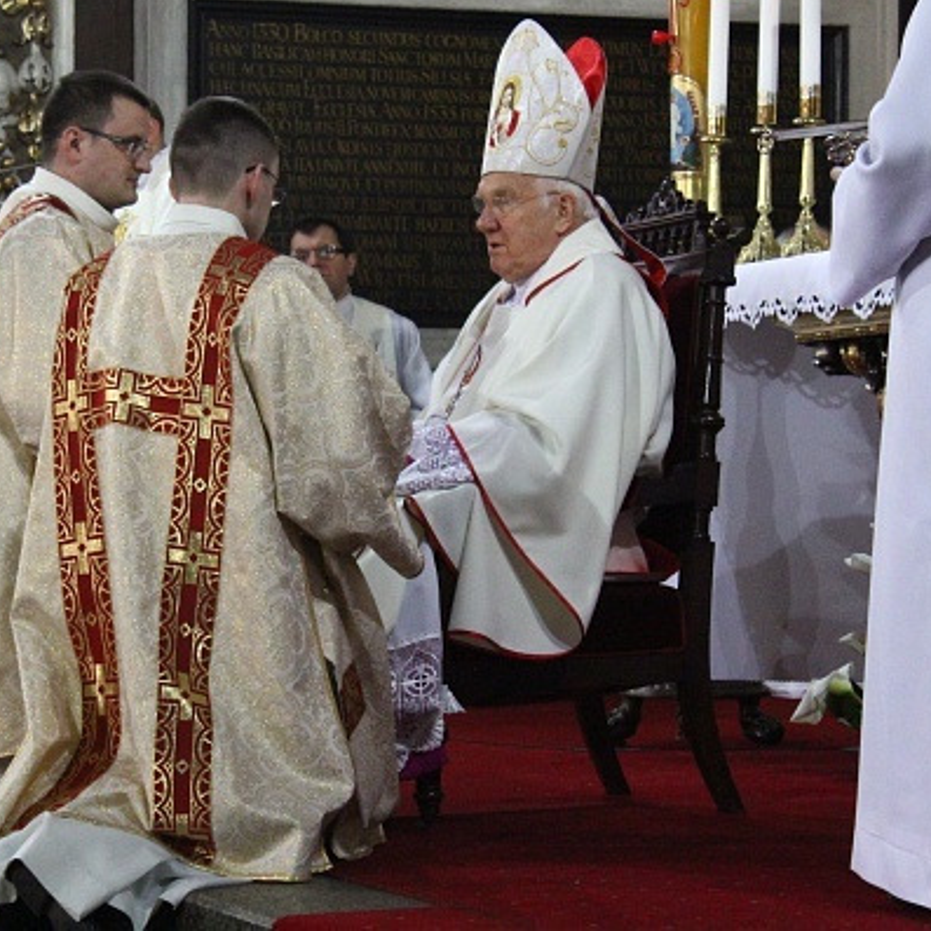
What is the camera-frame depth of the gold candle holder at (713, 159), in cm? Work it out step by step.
Opposite edges: (715, 109), (710, 212)
Real span across the view: about 28.9 cm
Span in pixels = sqrt((715 - 710)^2 + (212 - 109)^2) = 103 px
Focal length: about 2480 px
Depth = focal length * real span / span in pixels = 2480 * 28.9 / 103 = 695.8 cm
